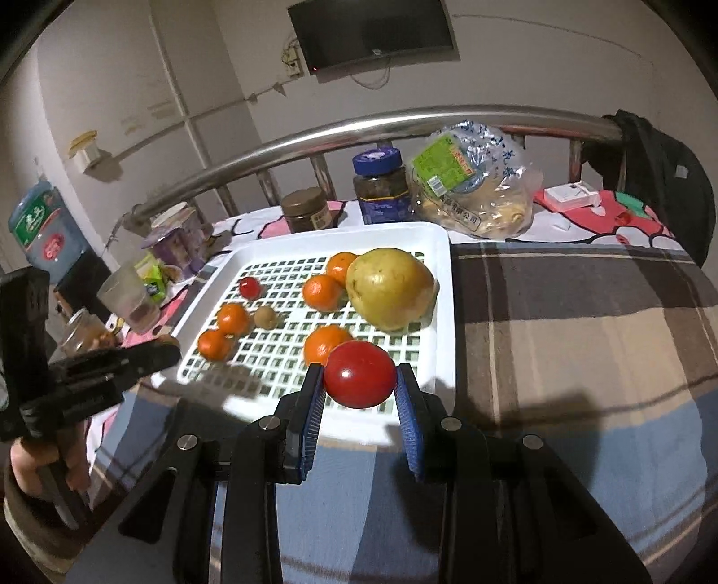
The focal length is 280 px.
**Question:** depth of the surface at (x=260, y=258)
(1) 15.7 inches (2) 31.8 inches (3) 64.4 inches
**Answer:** (1) 15.7 inches

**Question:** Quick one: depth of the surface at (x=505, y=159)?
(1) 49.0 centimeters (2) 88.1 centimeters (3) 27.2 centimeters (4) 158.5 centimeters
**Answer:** (3) 27.2 centimeters

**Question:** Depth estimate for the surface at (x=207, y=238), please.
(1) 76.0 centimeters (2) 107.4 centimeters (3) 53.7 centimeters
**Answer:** (3) 53.7 centimeters

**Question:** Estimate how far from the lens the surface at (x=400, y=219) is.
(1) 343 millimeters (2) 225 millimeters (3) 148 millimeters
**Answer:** (1) 343 millimeters

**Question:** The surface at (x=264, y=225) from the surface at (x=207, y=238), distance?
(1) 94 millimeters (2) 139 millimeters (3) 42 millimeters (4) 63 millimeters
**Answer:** (2) 139 millimeters

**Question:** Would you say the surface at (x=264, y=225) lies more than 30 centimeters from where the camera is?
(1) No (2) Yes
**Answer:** (2) Yes

